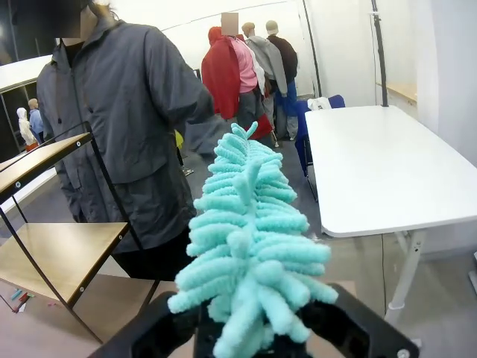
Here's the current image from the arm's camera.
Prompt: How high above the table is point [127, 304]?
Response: 0.0 cm

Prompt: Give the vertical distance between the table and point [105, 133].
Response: 30.6 cm

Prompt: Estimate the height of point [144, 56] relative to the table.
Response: 45.0 cm

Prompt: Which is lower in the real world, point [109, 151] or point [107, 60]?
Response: point [109, 151]

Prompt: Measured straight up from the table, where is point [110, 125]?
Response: 31.9 cm

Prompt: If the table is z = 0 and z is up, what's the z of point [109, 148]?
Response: 27.1 cm

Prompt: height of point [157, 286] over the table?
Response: 0.0 cm

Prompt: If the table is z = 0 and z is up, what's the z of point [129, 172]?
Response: 20.1 cm

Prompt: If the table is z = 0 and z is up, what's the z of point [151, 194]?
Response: 12.4 cm

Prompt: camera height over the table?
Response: 39.4 cm

